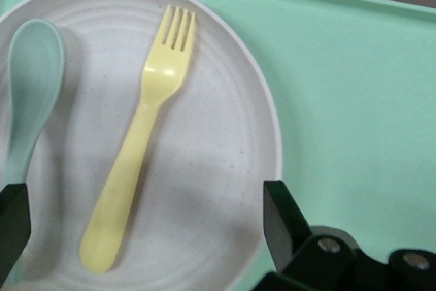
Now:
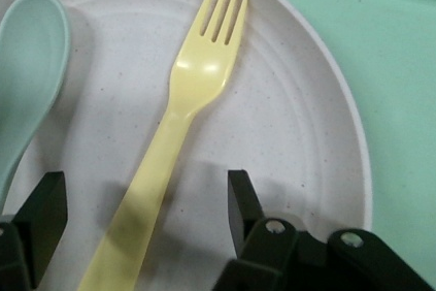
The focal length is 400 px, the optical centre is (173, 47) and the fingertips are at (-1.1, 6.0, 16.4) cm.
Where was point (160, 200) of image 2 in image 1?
[139, 168]
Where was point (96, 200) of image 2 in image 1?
[92, 171]
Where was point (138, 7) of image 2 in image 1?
[115, 24]
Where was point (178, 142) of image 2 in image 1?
[150, 126]
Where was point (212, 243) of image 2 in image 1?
[179, 198]
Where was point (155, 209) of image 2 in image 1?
[135, 175]
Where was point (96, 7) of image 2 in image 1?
[82, 26]
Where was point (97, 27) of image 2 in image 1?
[84, 41]
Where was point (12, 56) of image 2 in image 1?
[21, 70]
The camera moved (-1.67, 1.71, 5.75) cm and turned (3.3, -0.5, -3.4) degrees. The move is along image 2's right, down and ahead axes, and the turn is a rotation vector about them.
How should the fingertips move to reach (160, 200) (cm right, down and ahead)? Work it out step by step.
In image 1: (139, 168)
Lens distortion: small
Corrected for the turn = (139, 168) rotated by (-3.3, 0.5, 3.4) degrees = (134, 191)
Disparity in x = 134 - 160 = -26 px
Pixels from centre = 134 - 173 = -39 px
Depth = (focal length × move right - pixels from centre × move ahead) / disparity = (400 × (-1.67) - (-39) × 5.75) / (-26) = (-668 - (-224.25)) / (-26) = -443.75 / (-26) = 17.1 cm
Right of the camera = (x - centre x) × depth / focal length = (160 - 173) × 17.1 / 400 = -0.6 cm
Down from the camera = (y - centre y) × depth / focal length = (200 - 47) × 17.1 / 400 = 6.5 cm
From the fingertips = (right, down, depth) - fingertips = (-0.6, 6.5, 17.1) - (-1.1, 6.0, 16.4) = (0.5, 0.5, 0.7) cm
Is that point where the fingertips would close? maybe
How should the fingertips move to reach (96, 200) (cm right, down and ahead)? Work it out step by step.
In image 1: (92, 171)
Lens distortion: small
Corrected for the turn = (92, 171) rotated by (-3.3, 0.5, 3.4) degrees = (86, 191)
Disparity in x = 86 - 96 = -10 px
Pixels from centre = 86 - 173 = -87 px
Depth = (focal length × move right - pixels from centre × move ahead) / disparity = (400 × (-1.67) - (-87) × 5.75) / (-10) = (-668 - (-500.25)) / (-10) = -167.75 / (-10) = 16.8 cm
Right of the camera = (x - centre x) × depth / focal length = (96 - 173) × 16.8 / 400 = -3.2 cm
Down from the camera = (y - centre y) × depth / focal length = (200 - 47) × 16.8 / 400 = 6.4 cm
From the fingertips = (right, down, depth) - fingertips = (-3.2, 6.4, 16.8) - (-1.1, 6.0, 16.4) = (-2.1, 0.4, 0.4) cm
Is that point where the fingertips would close? maybe
